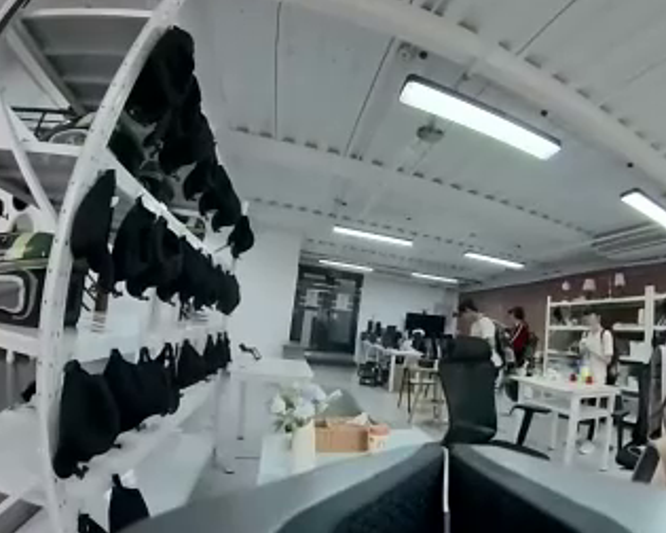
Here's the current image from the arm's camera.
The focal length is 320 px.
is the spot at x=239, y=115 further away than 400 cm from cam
no

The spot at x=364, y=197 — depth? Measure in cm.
The depth is 452.1 cm.

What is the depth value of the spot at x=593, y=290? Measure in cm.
Roughly 368.1 cm from the viewpoint.

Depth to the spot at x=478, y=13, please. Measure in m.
Approximately 1.457 m.

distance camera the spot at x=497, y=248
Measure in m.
4.559 m from the camera.

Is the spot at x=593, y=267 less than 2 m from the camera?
no

